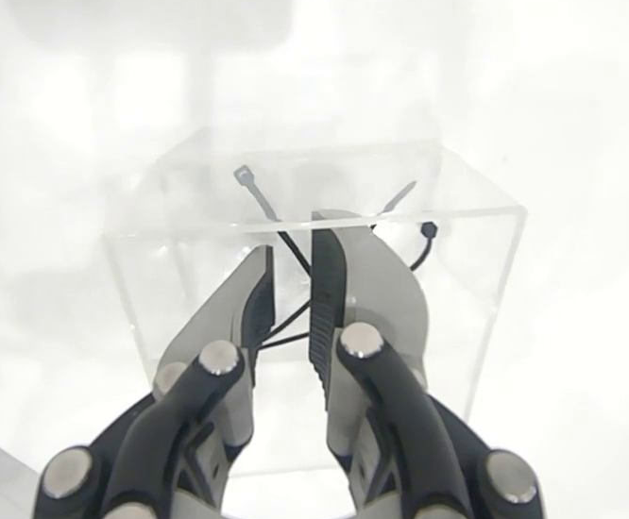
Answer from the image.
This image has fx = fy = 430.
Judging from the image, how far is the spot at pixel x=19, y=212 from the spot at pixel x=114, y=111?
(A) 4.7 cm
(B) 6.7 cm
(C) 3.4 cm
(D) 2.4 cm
A
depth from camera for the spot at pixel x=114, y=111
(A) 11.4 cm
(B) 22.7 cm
A
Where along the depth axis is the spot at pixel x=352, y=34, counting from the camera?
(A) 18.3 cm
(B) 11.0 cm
B
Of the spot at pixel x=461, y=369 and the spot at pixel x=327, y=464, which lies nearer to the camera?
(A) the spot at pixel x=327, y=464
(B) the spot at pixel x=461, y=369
B
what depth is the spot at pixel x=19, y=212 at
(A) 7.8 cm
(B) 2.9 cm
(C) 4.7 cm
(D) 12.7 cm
D
